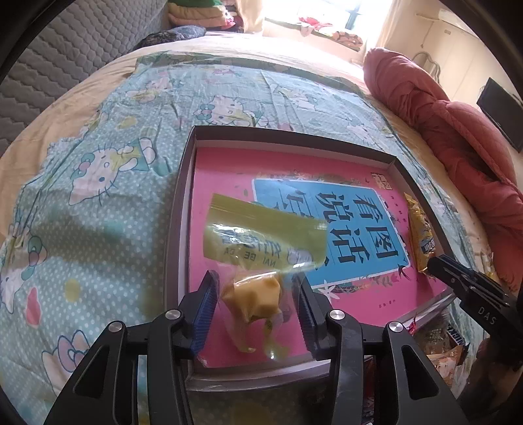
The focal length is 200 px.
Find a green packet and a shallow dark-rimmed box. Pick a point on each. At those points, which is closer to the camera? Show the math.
Green packet: pixel (253, 236), depth ≈ 10.8 cm
Shallow dark-rimmed box: pixel (204, 136), depth ≈ 20.2 cm
Depths: 10.8 < 20.2
Closer: green packet
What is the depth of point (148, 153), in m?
0.194
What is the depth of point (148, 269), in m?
0.131
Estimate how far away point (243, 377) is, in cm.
9.3
